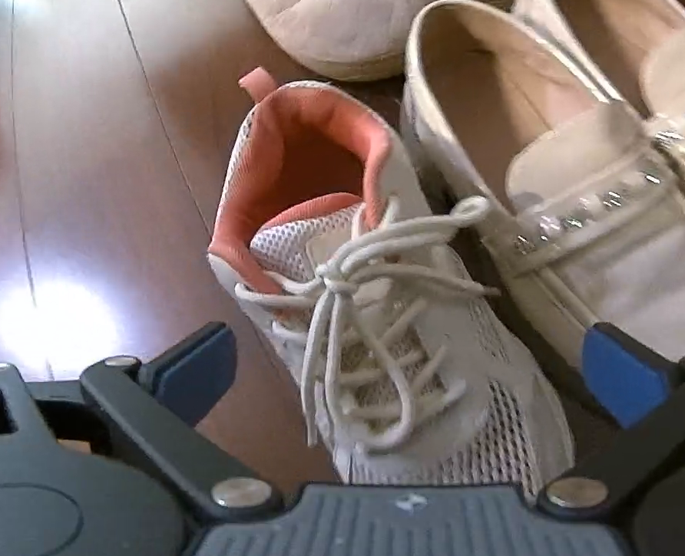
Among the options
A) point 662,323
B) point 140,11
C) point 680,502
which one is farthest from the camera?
point 140,11

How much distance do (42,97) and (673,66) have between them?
50.7 cm

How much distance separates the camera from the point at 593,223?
214 millimetres

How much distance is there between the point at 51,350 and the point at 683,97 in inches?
15.40

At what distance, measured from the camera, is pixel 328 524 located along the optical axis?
59 millimetres

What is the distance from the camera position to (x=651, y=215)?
21.0 cm

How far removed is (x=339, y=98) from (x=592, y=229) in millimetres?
121

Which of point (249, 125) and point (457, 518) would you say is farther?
point (249, 125)

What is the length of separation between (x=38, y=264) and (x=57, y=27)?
0.299 m

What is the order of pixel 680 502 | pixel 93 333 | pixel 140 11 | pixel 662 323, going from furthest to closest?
pixel 140 11, pixel 93 333, pixel 662 323, pixel 680 502

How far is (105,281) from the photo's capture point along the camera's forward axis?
35.4cm

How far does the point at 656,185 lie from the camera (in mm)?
209

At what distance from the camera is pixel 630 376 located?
0.101 metres

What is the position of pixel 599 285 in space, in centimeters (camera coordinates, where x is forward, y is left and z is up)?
(22.0, -10.5, -0.5)

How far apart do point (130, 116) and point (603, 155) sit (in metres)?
0.346

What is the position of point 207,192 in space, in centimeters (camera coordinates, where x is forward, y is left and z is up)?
(35.8, 8.7, 5.3)

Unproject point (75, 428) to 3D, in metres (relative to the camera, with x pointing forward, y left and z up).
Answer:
(0.087, 0.045, -0.026)

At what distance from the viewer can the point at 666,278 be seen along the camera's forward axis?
0.210 metres

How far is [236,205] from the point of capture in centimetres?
23.8

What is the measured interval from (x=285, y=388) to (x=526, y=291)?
0.433 feet

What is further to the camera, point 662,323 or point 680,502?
point 662,323

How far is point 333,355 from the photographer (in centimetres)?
16.8

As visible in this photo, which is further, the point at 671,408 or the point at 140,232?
the point at 140,232
